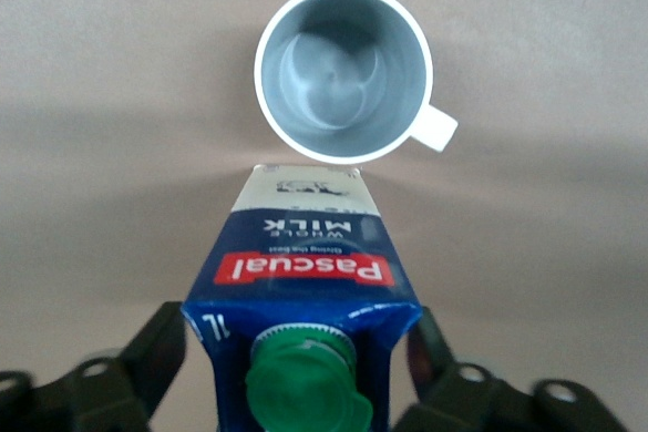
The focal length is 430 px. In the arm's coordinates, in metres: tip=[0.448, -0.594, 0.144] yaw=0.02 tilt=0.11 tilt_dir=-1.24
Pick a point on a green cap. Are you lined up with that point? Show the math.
Green cap: at (301, 390)
Where the gripper would land: (296, 333)
Error right in the picture ≈ 0.003 m
Error up in the picture ≈ 0.013 m (measured parallel to the ground, though from here the point appears below the landing spot)
Picture right, in the arm's axes = (cos(yaw), sin(yaw)) = (cos(0.02), sin(0.02)) = (1.000, 0.020)
Picture up, in the arm's axes = (-sin(yaw), cos(yaw)) = (-0.020, 1.000)
Move = error right × picture right + error up × picture up = 0.003 × (1.000, 0.020) + 0.013 × (-0.020, 1.000) = (0.003, 0.013) m
Target = tip + move = (0.448, -0.594) + (0.003, 0.013) = (0.451, -0.581) m
Distance to move = √(0.003² + 0.013²) = 0.013 m
Lined up (within 0.02 m)? 0.013 < 0.02, so yes
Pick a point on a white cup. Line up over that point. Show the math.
White cup: at (343, 67)
Where the gripper would land: (296, 333)
Error right in the picture ≈ 0.030 m
Error up in the picture ≈ 0.105 m
Picture right, in the arm's axes = (cos(yaw), sin(yaw)) = (cos(0.02), sin(0.02)) = (1.000, 0.020)
Picture up, in the arm's axes = (-sin(yaw), cos(yaw)) = (-0.020, 1.000)
Move = error right × picture right + error up × picture up = 0.030 × (1.000, 0.020) + 0.105 × (-0.020, 1.000) = (0.028, 0.106) m
Target = tip + move = (0.448, -0.594) + (0.028, 0.106) = (0.476, -0.488) m
Distance to move = √(0.028² + 0.106²) = 0.110 m
Lined up to begin with (within 0.02 m)? 0.110 ≥ 0.02, so no
